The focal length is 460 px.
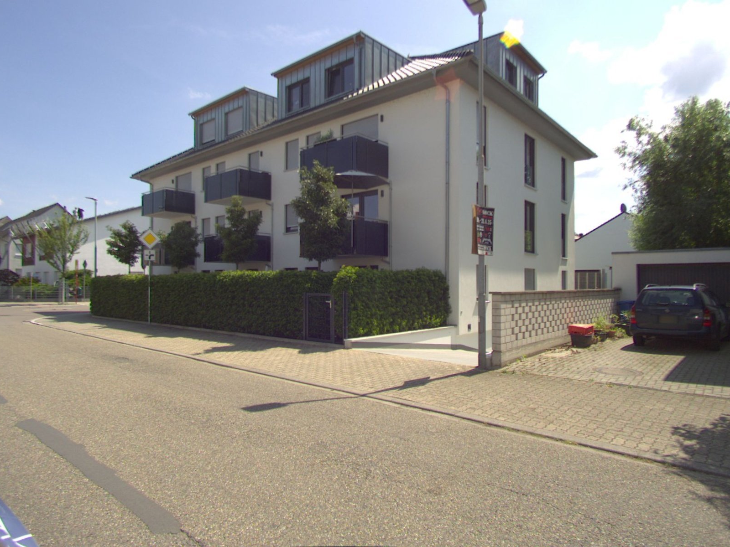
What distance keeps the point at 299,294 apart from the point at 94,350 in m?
4.94

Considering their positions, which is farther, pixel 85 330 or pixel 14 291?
pixel 14 291

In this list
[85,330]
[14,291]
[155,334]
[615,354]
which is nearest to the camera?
[615,354]

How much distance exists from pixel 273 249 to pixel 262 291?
310 inches

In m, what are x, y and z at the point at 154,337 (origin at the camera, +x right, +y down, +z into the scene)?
(-6.22, 1.83, 13.19)

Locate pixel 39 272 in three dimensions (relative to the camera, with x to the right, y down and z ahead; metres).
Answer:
(-31.28, -0.04, 42.54)

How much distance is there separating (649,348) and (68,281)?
131 feet

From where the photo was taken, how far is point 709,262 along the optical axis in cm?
1466

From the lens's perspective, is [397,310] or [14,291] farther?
[14,291]

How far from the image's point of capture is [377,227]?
53.7ft

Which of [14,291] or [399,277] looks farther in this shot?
[14,291]

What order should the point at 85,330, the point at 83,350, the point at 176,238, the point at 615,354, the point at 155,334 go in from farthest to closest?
the point at 176,238 > the point at 85,330 > the point at 155,334 > the point at 83,350 > the point at 615,354

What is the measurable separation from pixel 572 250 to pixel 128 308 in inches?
843

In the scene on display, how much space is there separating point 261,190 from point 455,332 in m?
11.1

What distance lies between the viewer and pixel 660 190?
60.6 ft

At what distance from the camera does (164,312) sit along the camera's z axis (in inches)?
661

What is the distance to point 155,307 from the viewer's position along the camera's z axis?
56.4ft

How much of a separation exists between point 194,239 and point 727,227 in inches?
852

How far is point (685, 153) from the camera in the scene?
1765cm

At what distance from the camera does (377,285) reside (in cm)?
1175

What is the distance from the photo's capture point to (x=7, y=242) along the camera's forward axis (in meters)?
51.2

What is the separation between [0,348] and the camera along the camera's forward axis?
999 centimetres

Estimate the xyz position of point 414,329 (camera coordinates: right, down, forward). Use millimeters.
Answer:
(1384, 1525, 12821)
